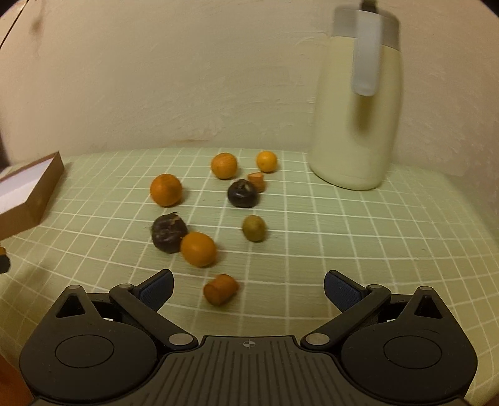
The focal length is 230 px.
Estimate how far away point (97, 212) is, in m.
0.274
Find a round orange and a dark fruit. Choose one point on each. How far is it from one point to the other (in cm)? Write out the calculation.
Round orange: at (198, 248), depth ≈ 20.1 cm
Dark fruit: at (168, 229), depth ≈ 21.9 cm
Difference across the image ≈ 3.8 cm
Depth difference = 21.9 - 20.1 = 1.8 cm
Total distance = sqrt(difference across the image^2 + depth difference^2) = sqrt(3.8^2 + 1.8^2) = 4.2 cm
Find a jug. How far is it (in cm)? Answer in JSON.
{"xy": [359, 93], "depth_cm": 19.2}
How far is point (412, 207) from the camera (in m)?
0.289
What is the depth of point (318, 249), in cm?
23.4
